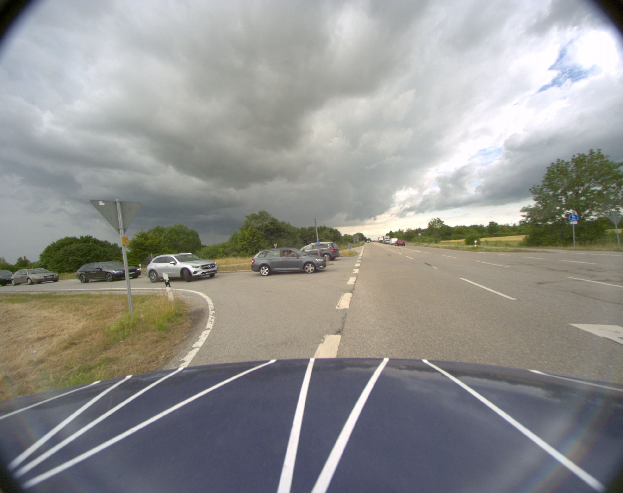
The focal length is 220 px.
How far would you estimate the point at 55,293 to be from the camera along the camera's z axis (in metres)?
13.5

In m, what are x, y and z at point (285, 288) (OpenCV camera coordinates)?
(-1.09, 1.57, 8.73)

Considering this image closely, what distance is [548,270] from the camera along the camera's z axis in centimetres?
940

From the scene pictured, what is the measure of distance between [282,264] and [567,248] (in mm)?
24612

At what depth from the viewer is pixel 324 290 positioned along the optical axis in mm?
7735

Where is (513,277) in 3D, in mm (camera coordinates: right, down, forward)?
(7727, 1083, 8405)

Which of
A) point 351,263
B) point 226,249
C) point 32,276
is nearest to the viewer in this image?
point 351,263

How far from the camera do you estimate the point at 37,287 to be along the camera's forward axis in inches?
680

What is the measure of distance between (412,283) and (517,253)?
1641cm

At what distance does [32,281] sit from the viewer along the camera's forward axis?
63.6 feet

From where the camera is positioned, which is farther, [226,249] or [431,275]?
[226,249]

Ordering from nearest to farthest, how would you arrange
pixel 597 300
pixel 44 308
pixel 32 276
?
1. pixel 597 300
2. pixel 44 308
3. pixel 32 276

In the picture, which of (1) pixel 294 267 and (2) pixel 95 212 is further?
(1) pixel 294 267

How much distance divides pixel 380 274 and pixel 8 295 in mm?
22990

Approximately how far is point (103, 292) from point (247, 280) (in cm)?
800

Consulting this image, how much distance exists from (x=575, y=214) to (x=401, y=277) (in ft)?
84.1

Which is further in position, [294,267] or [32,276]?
[32,276]

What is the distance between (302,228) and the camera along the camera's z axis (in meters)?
53.8

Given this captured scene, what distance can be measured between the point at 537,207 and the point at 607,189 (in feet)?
13.8

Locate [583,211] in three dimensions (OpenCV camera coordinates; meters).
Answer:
(23.53, -3.24, 19.03)

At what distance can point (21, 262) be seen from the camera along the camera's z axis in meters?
69.7

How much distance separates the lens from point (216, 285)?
10.9 metres

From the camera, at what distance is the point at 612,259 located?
11736 millimetres
